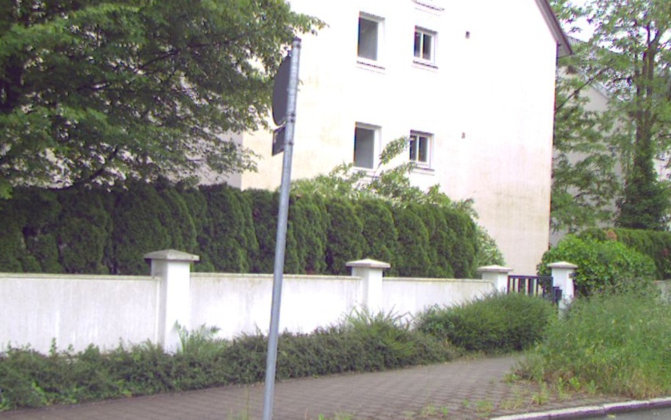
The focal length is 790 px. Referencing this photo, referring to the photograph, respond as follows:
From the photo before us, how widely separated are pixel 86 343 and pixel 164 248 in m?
1.53

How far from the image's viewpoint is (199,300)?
9.89 metres

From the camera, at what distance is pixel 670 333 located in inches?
423

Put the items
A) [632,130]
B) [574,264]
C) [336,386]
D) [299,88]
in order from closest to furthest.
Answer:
[299,88]
[336,386]
[574,264]
[632,130]

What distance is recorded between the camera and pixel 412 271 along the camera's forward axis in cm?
1395

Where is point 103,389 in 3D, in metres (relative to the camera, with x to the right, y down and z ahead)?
(-2.37, 1.76, 7.83)

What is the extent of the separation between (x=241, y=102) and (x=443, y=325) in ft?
17.3

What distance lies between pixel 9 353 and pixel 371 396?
3.82 metres

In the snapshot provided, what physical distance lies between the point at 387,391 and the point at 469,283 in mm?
6375

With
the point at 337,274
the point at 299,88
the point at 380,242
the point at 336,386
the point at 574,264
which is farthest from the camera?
the point at 574,264

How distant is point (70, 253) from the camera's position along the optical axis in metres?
8.84

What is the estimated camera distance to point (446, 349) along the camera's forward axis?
12325mm

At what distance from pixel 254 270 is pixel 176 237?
1826 mm

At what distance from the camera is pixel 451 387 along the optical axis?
29.8ft

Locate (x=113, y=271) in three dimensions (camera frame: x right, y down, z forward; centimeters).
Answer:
(-282, 74, 981)

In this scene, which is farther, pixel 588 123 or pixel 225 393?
pixel 588 123

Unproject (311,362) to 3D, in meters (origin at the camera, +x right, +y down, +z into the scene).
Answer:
(-0.31, 1.89, 10.14)

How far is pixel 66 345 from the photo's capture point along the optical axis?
8.44 m

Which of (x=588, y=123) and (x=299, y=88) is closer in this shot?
(x=299, y=88)

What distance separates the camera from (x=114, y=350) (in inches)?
347

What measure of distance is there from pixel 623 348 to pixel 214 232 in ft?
17.4

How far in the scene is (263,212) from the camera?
11.6 metres

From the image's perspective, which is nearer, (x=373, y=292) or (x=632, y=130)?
(x=373, y=292)
